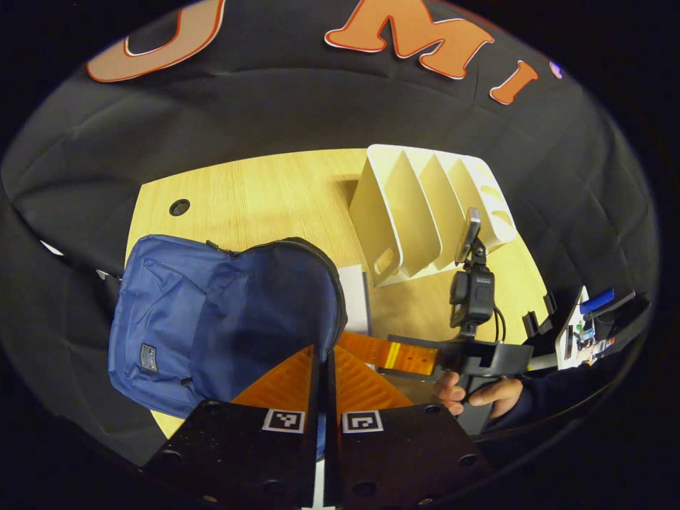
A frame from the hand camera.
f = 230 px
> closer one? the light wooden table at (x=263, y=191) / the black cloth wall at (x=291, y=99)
the black cloth wall
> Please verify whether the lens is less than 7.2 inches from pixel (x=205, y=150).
nope
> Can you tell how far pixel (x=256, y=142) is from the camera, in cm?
about 50 centimeters
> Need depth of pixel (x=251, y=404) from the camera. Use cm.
about 7 centimeters
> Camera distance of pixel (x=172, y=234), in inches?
about 17 inches
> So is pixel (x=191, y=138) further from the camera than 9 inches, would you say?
yep
